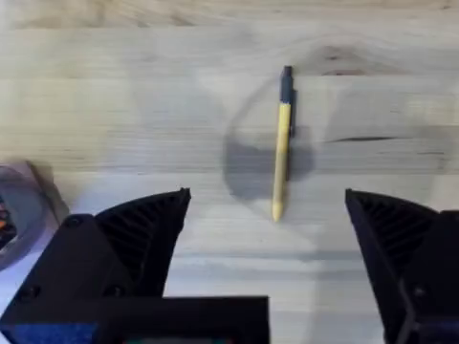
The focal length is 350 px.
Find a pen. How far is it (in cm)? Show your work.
Position in the image: (286, 94)
Edges: (277, 220), (289, 66)
Apparent span = sqrt((289 - 277)^2 + (220 - 66)^2) = 154 px
Real span: about 14.4 cm
Distance = focal length * real span / apparent span = 350 * 14.4 / 154 = 32.7 cm
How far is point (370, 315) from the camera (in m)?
0.358
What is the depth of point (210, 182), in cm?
34.4
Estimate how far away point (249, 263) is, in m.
0.356
